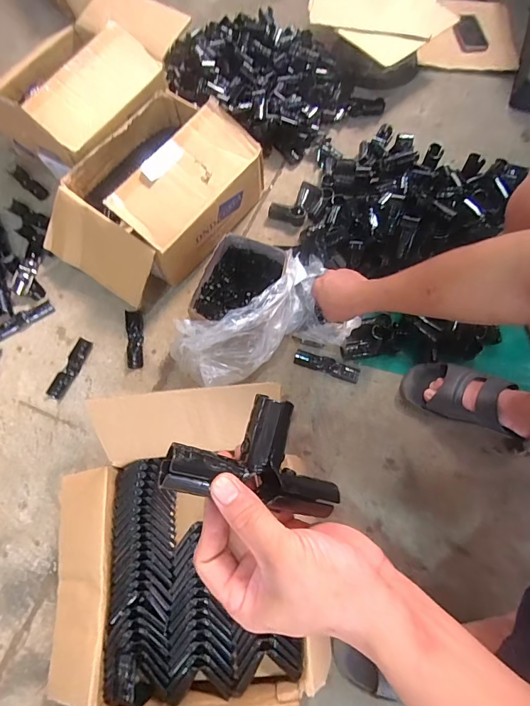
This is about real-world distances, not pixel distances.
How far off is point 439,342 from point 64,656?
2.553ft

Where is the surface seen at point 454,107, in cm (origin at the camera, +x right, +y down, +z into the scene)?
(48.5, -62.9, 101.7)

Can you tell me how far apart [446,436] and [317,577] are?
0.586 m

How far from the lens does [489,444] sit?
731mm

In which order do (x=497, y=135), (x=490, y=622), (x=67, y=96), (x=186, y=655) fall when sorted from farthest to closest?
1. (x=497, y=135)
2. (x=67, y=96)
3. (x=490, y=622)
4. (x=186, y=655)

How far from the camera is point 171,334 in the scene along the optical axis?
816 mm

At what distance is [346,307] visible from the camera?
622mm

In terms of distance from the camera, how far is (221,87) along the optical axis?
97.1 cm

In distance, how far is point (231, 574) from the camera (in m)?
0.270

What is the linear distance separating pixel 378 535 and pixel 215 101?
0.873 metres

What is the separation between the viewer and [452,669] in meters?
0.230

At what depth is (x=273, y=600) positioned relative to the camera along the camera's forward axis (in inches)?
9.56

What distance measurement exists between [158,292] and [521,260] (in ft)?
2.192

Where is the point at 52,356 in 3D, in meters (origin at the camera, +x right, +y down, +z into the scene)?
(-0.433, 0.007, 0.812)

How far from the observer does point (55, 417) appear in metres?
0.765

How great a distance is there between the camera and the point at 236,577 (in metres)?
0.269

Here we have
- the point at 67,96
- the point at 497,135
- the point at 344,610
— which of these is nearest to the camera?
the point at 344,610

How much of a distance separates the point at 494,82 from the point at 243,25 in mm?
675

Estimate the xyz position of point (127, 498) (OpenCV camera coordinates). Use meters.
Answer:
(-0.209, 0.222, 0.603)

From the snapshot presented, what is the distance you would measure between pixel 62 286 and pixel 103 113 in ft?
1.298

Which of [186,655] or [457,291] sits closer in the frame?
[457,291]

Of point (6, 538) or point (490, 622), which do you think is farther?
point (6, 538)

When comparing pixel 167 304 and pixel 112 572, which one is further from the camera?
pixel 167 304
